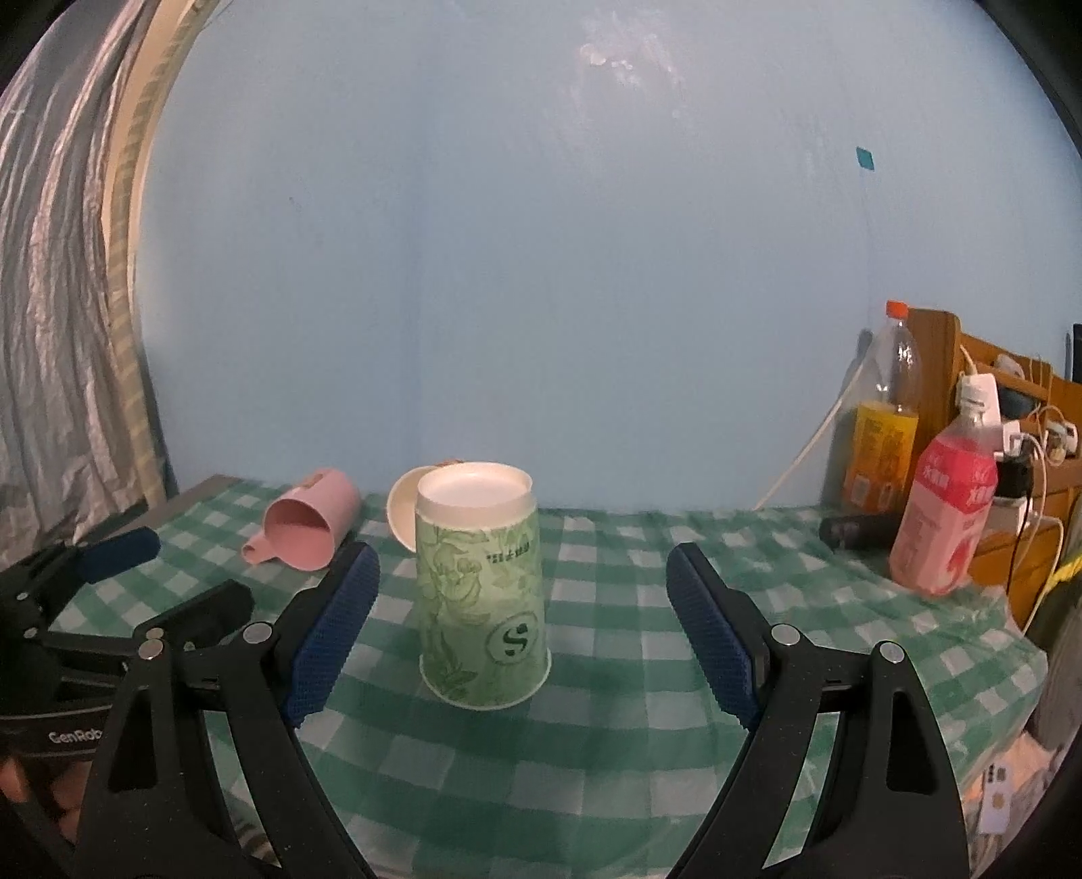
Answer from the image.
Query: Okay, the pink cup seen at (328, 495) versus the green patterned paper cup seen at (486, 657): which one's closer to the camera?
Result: The green patterned paper cup
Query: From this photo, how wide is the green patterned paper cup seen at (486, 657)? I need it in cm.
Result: 6.4 cm
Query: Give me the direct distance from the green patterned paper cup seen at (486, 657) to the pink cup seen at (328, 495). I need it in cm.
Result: 22.8 cm
